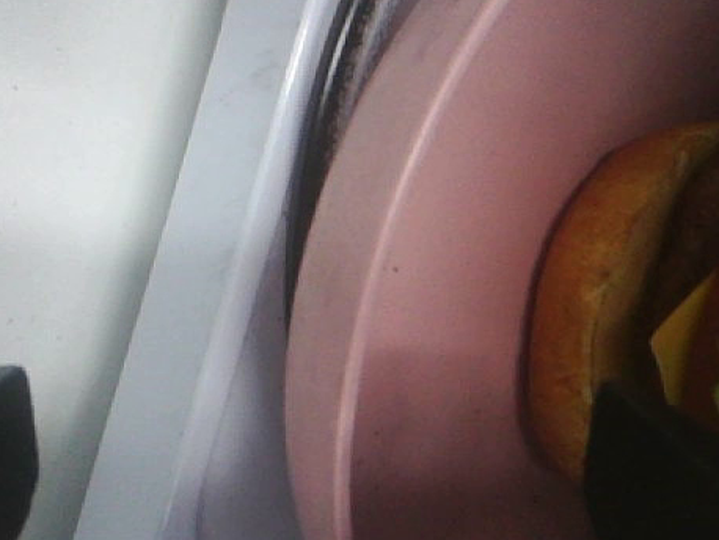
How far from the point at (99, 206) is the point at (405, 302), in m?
Around 0.072 m.
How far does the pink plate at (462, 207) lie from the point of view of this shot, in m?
Somewhere near 0.186 m.
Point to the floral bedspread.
There isn't a floral bedspread in this view.
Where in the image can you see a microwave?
I can't see the microwave here.
